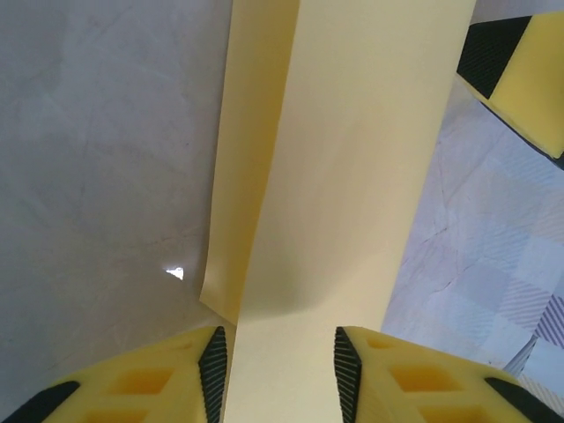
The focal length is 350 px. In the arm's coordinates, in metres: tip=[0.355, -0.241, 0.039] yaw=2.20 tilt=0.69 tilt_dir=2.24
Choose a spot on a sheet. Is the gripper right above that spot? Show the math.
Sheet: at (352, 176)
Going straight down, the gripper lands at: (267, 332)
Offset right in the image ≈ 0.034 m
Offset up in the image ≈ 0.037 m
Image right, in the arm's axes = (cos(yaw), sin(yaw)) = (cos(2.20), sin(2.20)) = (-0.589, 0.808)
Image up, in the arm's axes = (-sin(yaw), cos(yaw)) = (-0.808, -0.589)
Move = offset right * image right + offset up * image up = 0.034 * (-0.589, 0.808) + 0.037 * (-0.808, -0.589) = (-0.050, 0.006) m
New position = tip + move = (0.355, -0.241) + (-0.050, 0.006) = (0.305, -0.235) m
Length of the move = sqrt((-0.050)^2 + 0.006^2) = 0.050 m
Lined up (within 0.02 m)? 0.050 >= 0.02, so no
